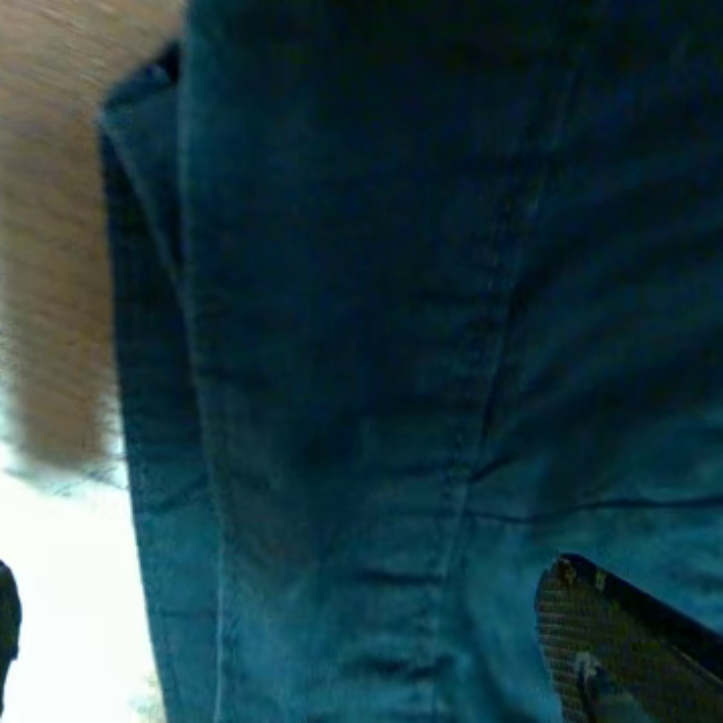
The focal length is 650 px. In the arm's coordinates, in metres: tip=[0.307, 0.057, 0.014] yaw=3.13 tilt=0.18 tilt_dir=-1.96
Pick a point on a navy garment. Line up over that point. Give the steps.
Navy garment: at (513, 229)
Going straight down, the gripper lands at: (265, 499)
Gap right in the picture: about 0.043 m
Gap up in the picture: about 0.051 m
Picture right, in the arm's axes = (cos(yaw), sin(yaw)) = (cos(3.13), sin(3.13)) = (-1.000, 0.012)
Picture up, in the arm's axes = (-sin(yaw), cos(yaw)) = (-0.012, -1.000)
Move = gap right * picture right + gap up * picture up = 0.043 * (-1.000, 0.012) + 0.051 * (-0.012, -1.000) = (-0.044, -0.050) m
New position = tip + move = (0.307, 0.057) + (-0.044, -0.050) = (0.263, 0.007) m
Distance to move = sqrt((-0.044)^2 + (-0.050)^2) = 0.067 m
Lined up to begin with (within 0.02 m)? 0.067 >= 0.02, so no
